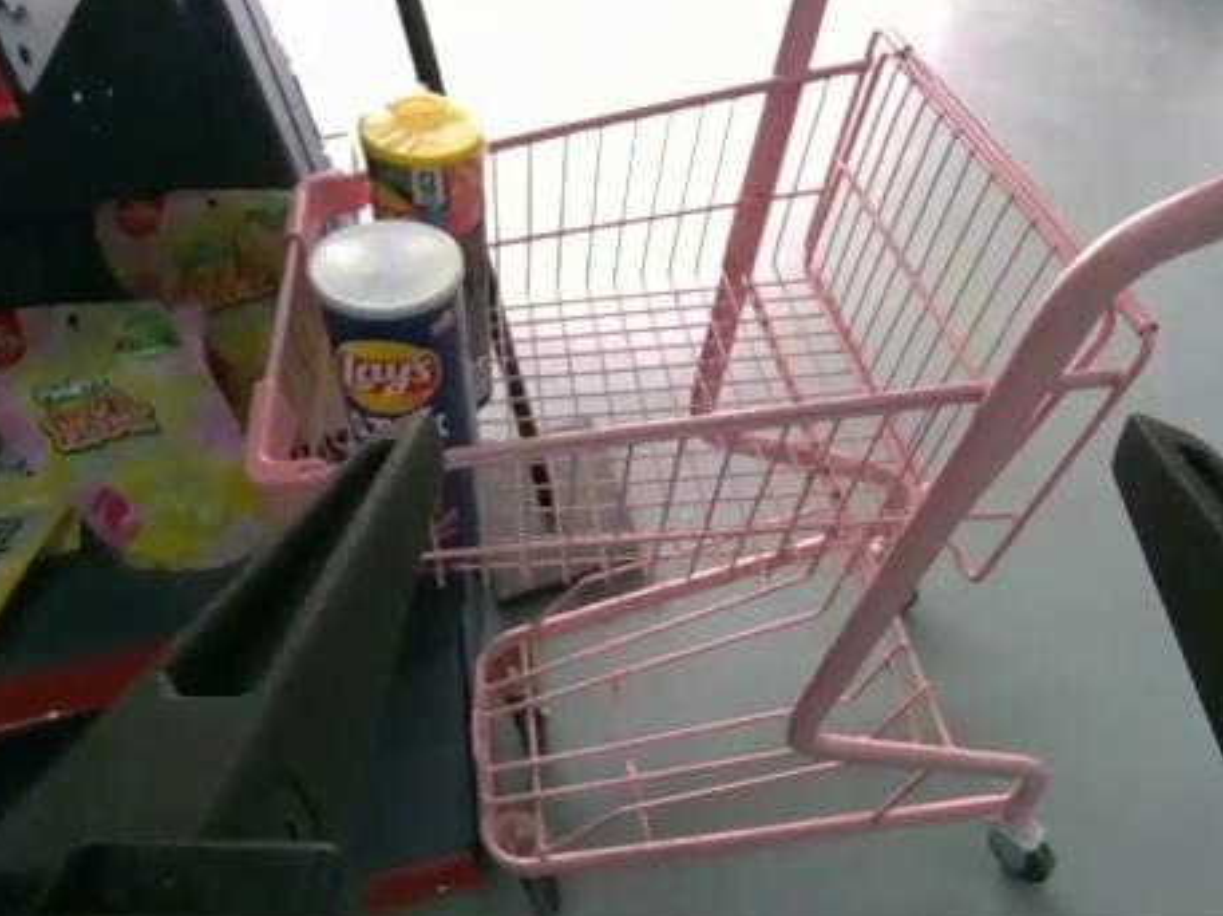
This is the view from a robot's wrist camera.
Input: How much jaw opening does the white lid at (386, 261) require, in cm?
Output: 6.7 cm wide.
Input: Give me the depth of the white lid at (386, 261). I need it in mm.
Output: 407 mm or so.
